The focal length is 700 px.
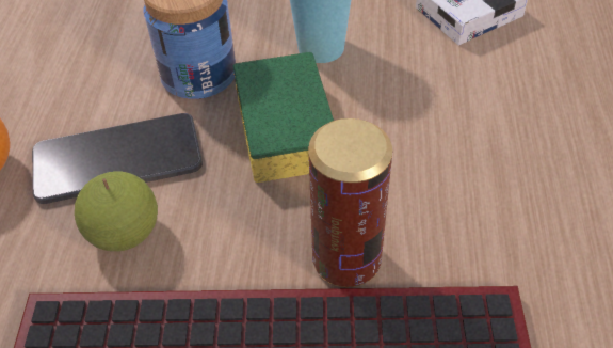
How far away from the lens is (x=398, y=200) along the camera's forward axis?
578 mm

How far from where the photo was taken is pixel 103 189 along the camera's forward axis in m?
0.52

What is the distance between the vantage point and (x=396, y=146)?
615 millimetres

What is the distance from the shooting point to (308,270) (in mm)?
538

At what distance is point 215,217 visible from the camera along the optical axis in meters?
0.57

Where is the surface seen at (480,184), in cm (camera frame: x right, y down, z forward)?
(14.6, 0.8, 58.6)

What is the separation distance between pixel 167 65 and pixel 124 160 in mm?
94

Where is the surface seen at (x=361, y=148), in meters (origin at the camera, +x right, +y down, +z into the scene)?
(0.034, -0.016, 0.436)

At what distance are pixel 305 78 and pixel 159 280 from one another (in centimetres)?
21.6

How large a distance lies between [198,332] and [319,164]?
6.02 inches

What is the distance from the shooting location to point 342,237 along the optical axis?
0.47m

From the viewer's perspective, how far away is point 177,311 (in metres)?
0.50

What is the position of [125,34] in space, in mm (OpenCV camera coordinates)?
(-186, -143, 721)

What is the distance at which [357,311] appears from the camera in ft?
1.63

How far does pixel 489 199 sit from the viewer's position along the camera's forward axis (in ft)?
1.89
